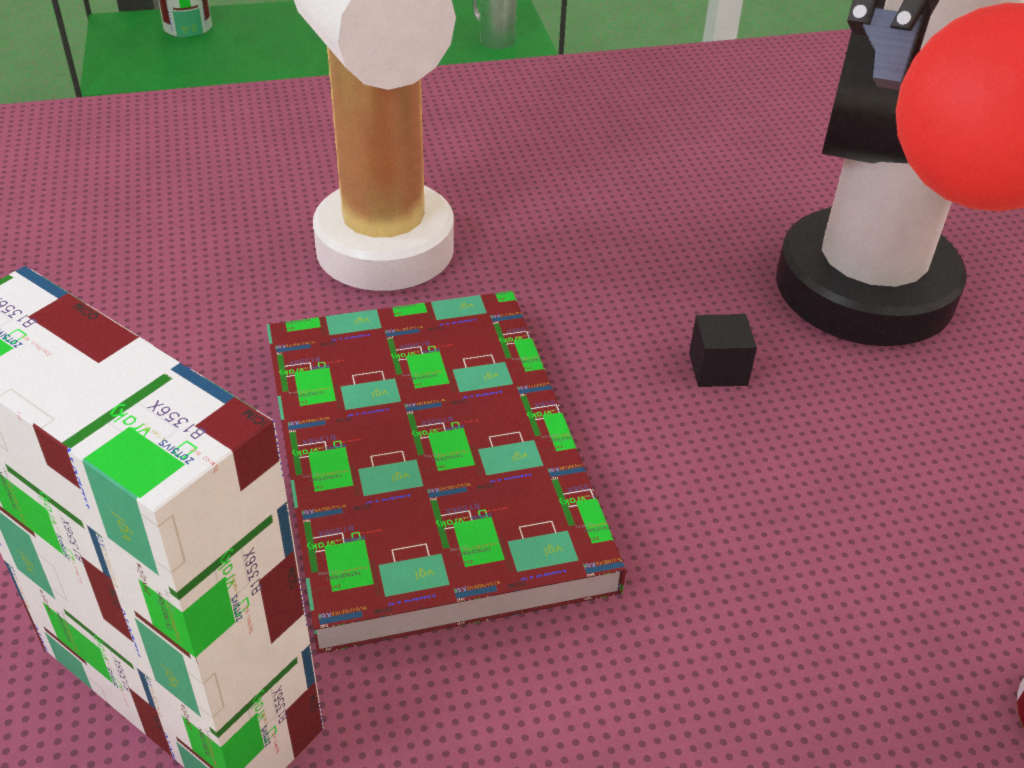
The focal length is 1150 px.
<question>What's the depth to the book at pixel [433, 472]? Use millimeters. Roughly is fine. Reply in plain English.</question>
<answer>Somewhere near 673 mm.</answer>
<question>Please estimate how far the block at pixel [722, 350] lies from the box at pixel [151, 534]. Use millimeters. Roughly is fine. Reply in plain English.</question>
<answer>About 437 mm.</answer>
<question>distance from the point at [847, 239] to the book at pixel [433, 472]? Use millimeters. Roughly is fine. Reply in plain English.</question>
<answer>Roughly 336 mm in a straight line.</answer>
